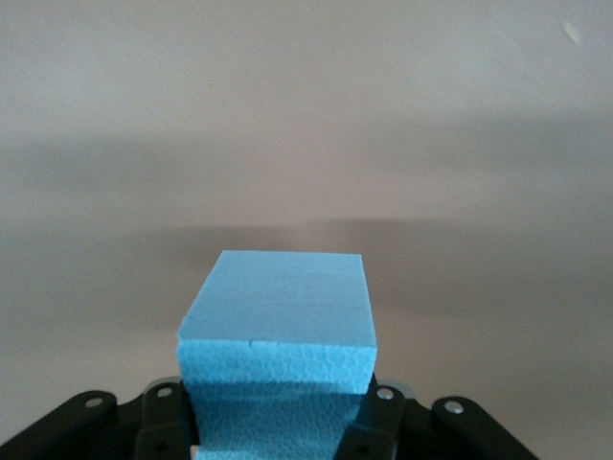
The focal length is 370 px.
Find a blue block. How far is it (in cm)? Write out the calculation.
Location: (278, 347)
Endpoints: (177, 355), (375, 355)
Size in the image = 375 - 177 = 198 px
Physical size ~ 6.1 cm
Depth = focal length * physical size / size in the image = 370 * 6.1 / 198 = 11.4 cm
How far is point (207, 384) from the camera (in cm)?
11.7
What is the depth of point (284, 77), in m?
0.199
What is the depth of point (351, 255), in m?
0.159
